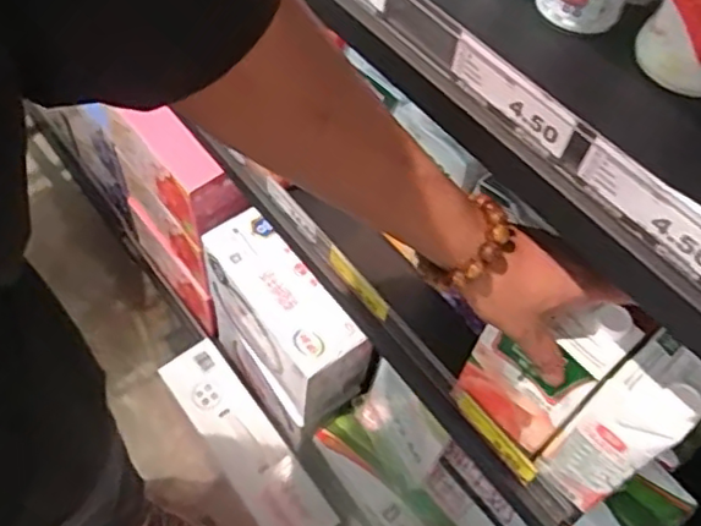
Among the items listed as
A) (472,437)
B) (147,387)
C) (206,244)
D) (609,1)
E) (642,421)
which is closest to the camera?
(609,1)

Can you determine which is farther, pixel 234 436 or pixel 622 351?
pixel 234 436

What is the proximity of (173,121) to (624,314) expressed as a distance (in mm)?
647

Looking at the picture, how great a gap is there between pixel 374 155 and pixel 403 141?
26 millimetres

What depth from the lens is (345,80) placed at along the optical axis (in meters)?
0.415

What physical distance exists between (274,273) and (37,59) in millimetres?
699

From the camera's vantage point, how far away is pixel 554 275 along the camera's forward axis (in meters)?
0.496

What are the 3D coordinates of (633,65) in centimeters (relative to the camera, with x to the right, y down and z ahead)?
(18.6, -13.1, 47.6)

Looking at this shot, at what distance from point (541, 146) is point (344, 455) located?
709 mm

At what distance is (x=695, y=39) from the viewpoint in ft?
1.418

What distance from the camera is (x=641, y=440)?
1.764 ft

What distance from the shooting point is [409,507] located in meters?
0.998

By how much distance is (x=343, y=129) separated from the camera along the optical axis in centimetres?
42.1

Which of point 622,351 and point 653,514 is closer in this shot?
point 622,351

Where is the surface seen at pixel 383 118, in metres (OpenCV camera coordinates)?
(0.020, -0.089, 0.434)

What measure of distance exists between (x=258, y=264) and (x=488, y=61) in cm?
62.4

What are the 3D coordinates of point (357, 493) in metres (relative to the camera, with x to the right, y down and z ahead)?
(0.008, 0.318, 1.025)

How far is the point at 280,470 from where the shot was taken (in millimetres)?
1100

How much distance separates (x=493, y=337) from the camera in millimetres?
608

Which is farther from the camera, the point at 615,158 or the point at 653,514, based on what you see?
the point at 653,514

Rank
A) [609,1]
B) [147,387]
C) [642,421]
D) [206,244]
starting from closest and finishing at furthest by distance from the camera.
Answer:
[609,1] < [642,421] < [206,244] < [147,387]

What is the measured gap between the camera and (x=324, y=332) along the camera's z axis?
0.956 metres

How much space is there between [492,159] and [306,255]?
1.244ft
